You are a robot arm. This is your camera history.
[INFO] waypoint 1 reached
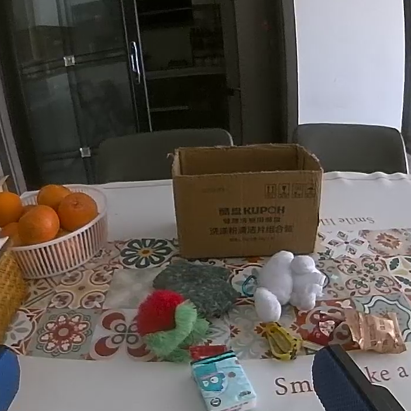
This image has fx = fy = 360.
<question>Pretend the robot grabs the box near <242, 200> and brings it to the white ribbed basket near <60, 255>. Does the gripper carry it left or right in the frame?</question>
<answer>Left</answer>
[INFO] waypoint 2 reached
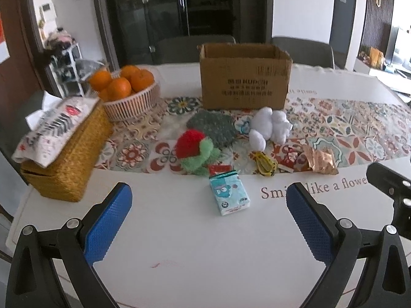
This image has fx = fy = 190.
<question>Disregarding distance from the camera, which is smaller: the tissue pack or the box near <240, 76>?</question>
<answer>The tissue pack</answer>
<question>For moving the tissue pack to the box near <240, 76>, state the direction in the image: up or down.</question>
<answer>Up</answer>
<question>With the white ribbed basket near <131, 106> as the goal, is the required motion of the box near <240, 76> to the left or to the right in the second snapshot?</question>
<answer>Left</answer>
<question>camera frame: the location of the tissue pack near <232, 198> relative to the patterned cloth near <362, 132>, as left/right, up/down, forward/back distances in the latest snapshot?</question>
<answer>Left 41.5 centimetres / down 10.4 centimetres / back 12.8 centimetres</answer>
